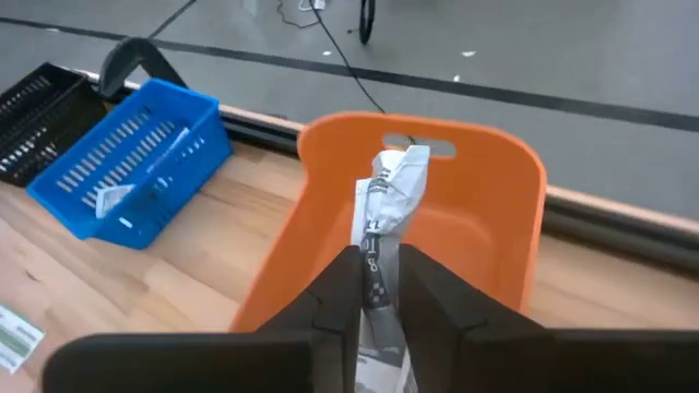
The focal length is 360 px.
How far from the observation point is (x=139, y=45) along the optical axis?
458 millimetres

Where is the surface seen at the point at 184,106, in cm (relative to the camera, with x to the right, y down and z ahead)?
(-16.1, -9.1, 34.8)

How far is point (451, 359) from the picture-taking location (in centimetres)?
6.4

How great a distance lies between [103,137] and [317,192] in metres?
0.24

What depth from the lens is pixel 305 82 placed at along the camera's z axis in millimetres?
1783

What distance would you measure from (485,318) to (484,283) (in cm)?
17.0

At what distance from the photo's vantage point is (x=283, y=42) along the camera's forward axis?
2045 millimetres

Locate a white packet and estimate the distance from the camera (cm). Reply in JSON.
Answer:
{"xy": [384, 213], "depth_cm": 10.1}

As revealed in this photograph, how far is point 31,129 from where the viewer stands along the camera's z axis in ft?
1.25

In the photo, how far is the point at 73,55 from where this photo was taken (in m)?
2.66

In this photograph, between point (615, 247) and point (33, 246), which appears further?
point (33, 246)

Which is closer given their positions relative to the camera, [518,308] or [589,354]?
[589,354]

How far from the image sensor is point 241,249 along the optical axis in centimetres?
28.6

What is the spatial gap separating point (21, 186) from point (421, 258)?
1.616ft

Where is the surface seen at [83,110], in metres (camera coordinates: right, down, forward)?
(-0.314, -0.104, 0.418)

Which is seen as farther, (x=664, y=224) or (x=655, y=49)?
(x=655, y=49)

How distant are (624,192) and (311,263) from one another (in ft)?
3.97

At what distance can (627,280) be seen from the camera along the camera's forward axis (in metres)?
0.21
